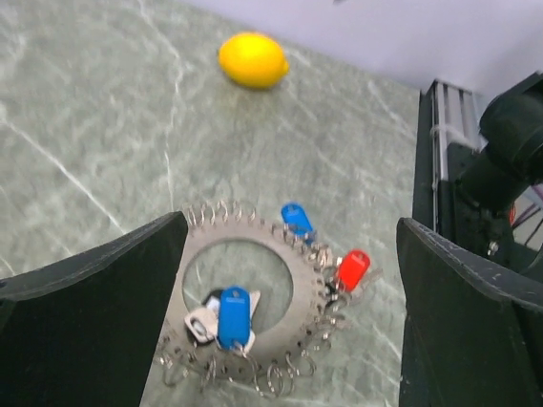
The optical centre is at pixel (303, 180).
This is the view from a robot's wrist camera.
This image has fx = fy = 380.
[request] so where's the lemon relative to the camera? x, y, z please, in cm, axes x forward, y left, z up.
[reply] [46.5, 6.6, 15.2]
